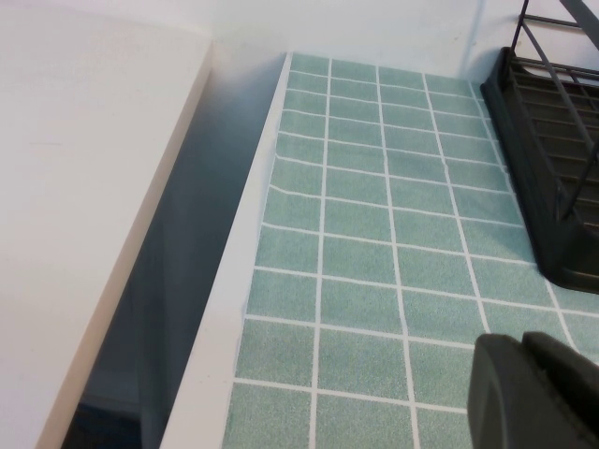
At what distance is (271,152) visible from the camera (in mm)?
470

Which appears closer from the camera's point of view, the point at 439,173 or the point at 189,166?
the point at 439,173

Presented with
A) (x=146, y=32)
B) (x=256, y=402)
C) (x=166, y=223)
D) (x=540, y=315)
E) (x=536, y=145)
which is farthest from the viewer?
(x=166, y=223)

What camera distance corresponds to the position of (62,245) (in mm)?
349

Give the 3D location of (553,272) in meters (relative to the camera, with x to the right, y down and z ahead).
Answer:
(0.162, 0.027, 0.369)

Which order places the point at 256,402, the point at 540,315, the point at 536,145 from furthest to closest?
the point at 536,145 > the point at 540,315 > the point at 256,402

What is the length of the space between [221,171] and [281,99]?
7.57 inches

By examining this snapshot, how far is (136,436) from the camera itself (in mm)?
973

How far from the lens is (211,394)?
27.8 centimetres

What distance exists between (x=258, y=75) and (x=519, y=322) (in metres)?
0.416

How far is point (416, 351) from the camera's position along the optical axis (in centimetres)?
31.4

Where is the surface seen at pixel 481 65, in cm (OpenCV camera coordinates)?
(18.9, -17.3, 60.5)

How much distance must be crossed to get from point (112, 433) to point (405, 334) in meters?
0.806

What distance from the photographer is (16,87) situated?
49.4 centimetres

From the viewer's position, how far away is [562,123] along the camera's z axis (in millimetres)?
510

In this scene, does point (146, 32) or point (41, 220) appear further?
point (146, 32)

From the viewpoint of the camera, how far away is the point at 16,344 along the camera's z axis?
11.39 inches

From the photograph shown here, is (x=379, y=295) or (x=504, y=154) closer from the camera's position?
(x=379, y=295)

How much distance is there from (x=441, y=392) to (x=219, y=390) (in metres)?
0.112

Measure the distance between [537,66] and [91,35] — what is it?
0.457 metres

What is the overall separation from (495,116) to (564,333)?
0.892 ft

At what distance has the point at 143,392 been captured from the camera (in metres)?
0.872

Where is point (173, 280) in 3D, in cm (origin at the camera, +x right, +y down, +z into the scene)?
(-18.5, 7.3, 82.4)
